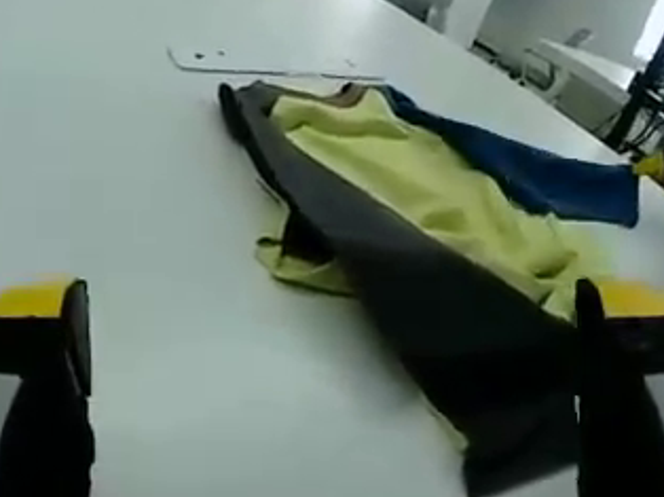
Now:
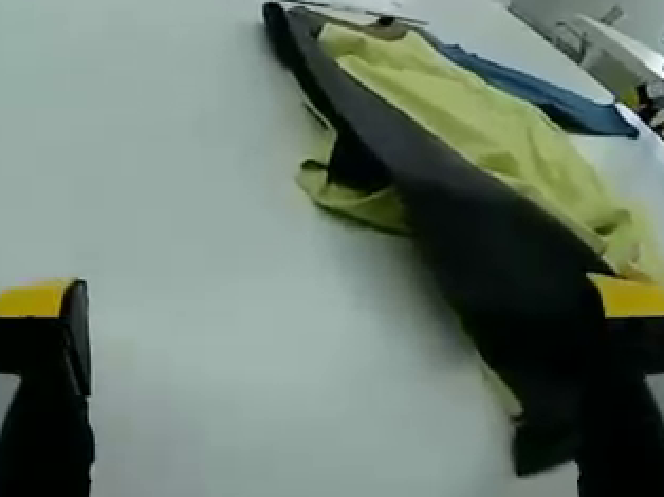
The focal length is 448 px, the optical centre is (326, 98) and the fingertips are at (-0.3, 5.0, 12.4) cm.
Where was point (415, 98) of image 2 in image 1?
[367, 164]
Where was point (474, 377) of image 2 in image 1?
[423, 419]
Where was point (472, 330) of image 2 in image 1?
[419, 379]
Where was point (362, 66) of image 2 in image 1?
[315, 137]
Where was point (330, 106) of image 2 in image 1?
[282, 185]
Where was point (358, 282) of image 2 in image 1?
[313, 344]
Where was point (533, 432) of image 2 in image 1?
[478, 462]
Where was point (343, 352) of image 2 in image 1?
[301, 404]
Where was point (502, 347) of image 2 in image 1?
[447, 391]
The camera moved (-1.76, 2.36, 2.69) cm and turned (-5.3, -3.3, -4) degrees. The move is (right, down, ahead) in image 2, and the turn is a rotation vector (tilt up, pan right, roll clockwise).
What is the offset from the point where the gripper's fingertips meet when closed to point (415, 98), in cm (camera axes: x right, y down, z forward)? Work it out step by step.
In image 1: (367, 164)
Lens distortion: small
With the camera's turn undone = (367, 164) rotated by (5.3, 3.3, 4) degrees = (389, 126)
Disparity in y = 126 - 98 = 28 px
Pixels from centre = 126 - 98 = 28 px
Depth = (focal length · move down - pixels from centre · move ahead) / disparity = (448 · 2.36 - 28 · 2.69) / 28 = (1057.28 - 75.32) / 28 = 981.96 / 28 = 35.1 cm
Right of the camera = (x - centre x) · depth / focal length = (415 - 326) · 35.1 / 448 = 7.0 cm
Down from the camera = (y - centre y) · depth / focal length = (98 - 98) · 35.1 / 448 = 0.0 cm
From the fingertips = (right, down, depth) - fingertips = (7.0, 0.0, 35.1) - (-0.3, 5.0, 12.4) = (7.3, -5.0, 22.7) cm
Between the fingers? no
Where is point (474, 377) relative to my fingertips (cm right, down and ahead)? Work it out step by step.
In image 1: (423, 419)
Lens distortion: too large to triangulate
Depth by eye ≈ 16.3 cm
Right of the camera ≈ 6.6 cm
Down from the camera ≈ 12.4 cm
From the fingertips = (right, down, depth) - fingertips = (6.6, 12.4, 16.3) - (-0.3, 5.0, 12.4) = (6.9, 7.4, 3.9) cm
Between the fingers? no
